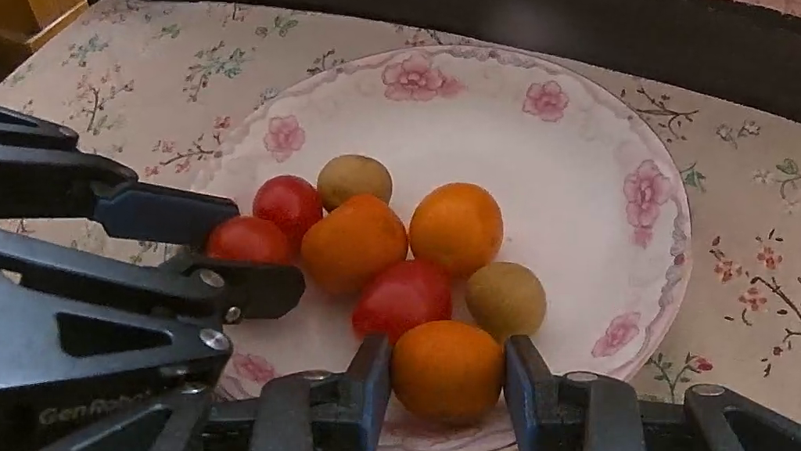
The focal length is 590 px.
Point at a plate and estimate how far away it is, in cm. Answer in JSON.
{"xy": [585, 186], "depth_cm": 22.6}
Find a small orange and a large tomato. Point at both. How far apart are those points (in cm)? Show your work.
Small orange: pixel (454, 229), depth ≈ 19.0 cm
Large tomato: pixel (411, 292), depth ≈ 17.6 cm
Difference in the image plane ≈ 2.3 cm
Depth difference = 19.0 - 17.6 = 1.4 cm
Distance = √(difference in the image plane² + depth difference²) = √(2.3² + 1.4²) = 2.7 cm
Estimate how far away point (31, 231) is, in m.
0.249
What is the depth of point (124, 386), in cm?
9.2
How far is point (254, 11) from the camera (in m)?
0.359
